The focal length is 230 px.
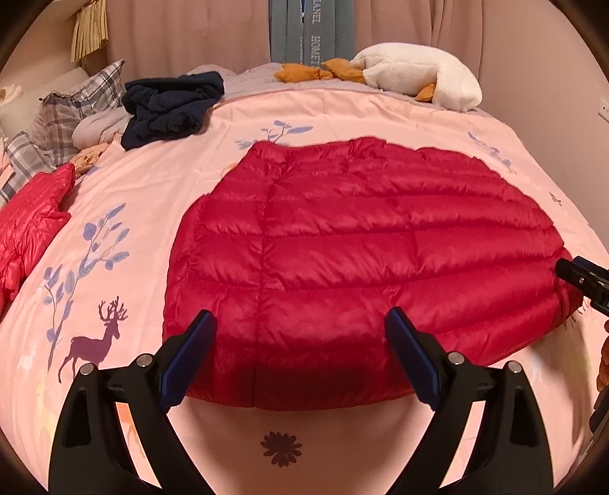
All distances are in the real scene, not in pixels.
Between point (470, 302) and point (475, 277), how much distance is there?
1.8 cm

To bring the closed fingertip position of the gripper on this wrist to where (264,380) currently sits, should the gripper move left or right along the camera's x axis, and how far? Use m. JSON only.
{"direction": "left", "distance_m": 0.020}

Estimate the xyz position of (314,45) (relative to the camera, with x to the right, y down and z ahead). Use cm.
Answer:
(6.6, -111.8, 94.4)

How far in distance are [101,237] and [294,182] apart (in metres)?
0.312

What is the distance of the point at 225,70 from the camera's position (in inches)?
39.20

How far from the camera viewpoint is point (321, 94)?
522 mm

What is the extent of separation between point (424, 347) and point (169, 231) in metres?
0.291

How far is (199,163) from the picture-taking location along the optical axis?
1.267 feet

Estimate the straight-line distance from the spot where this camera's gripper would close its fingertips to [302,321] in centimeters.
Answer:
1.1

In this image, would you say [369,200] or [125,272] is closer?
[369,200]

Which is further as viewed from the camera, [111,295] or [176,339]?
[111,295]

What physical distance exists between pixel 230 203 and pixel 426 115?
2.152ft

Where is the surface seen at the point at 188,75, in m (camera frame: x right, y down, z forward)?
(-0.317, -0.480, 0.468)

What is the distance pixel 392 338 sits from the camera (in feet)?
0.332

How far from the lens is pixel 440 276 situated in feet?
0.407

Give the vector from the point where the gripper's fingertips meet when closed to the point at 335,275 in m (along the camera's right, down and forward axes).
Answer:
(0.019, -0.019, 0.001)

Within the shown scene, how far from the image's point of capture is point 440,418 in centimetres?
4.3

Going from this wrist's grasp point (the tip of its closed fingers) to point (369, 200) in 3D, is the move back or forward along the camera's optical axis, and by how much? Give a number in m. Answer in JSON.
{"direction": "forward", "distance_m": 0.030}

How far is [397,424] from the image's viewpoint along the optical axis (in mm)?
119

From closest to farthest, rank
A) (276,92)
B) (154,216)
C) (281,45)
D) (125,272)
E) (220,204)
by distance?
1. (220,204)
2. (125,272)
3. (154,216)
4. (276,92)
5. (281,45)

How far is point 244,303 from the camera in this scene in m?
0.127

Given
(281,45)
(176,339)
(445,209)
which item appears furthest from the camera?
(281,45)

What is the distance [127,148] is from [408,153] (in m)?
0.689

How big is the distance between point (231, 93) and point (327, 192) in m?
0.653

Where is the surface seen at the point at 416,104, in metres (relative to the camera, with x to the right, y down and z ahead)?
(0.335, -0.421, 0.538)

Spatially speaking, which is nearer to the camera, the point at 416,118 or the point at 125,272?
the point at 125,272

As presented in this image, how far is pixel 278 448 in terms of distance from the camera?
11.2 centimetres
